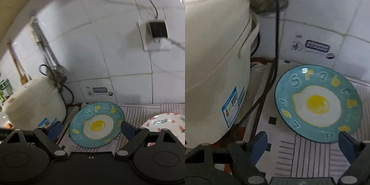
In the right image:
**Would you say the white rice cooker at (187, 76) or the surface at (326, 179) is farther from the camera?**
The white rice cooker at (187, 76) is more distant.

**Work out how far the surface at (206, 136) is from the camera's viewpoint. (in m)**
Its depth is about 0.236 m.

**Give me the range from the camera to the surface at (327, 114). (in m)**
It's roughly 0.339 m from the lens.

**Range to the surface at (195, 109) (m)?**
0.182 m from the camera.

